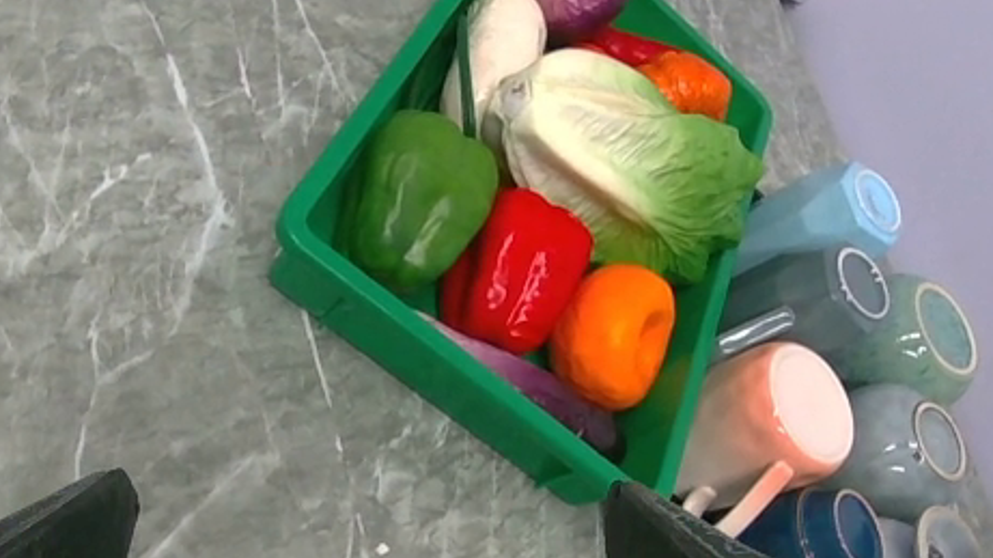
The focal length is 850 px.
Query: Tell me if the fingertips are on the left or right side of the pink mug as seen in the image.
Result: Left
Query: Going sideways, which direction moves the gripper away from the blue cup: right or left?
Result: Left
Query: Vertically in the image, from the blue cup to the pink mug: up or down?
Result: Up
